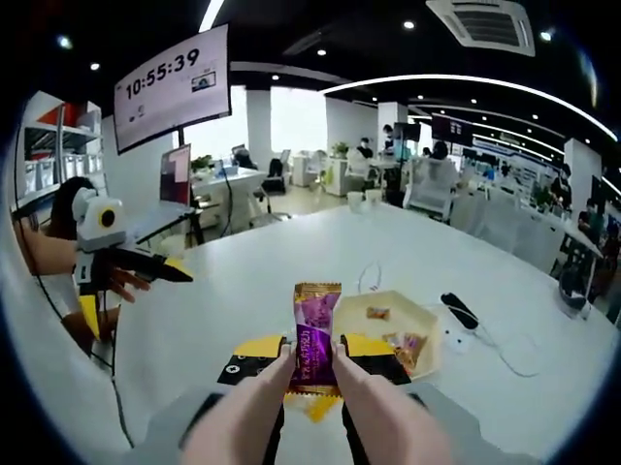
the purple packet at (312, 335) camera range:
11.9 cm.
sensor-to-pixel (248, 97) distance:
379.5 cm.
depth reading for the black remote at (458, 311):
34.1 cm.
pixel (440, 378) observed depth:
23.0 cm.
